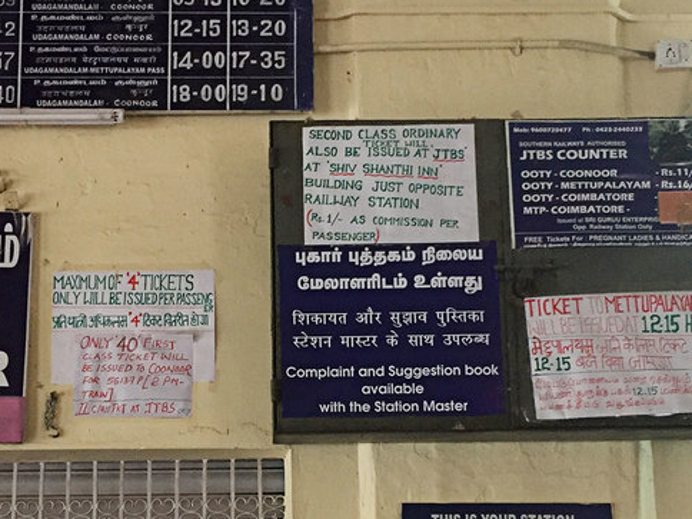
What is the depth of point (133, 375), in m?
3.54
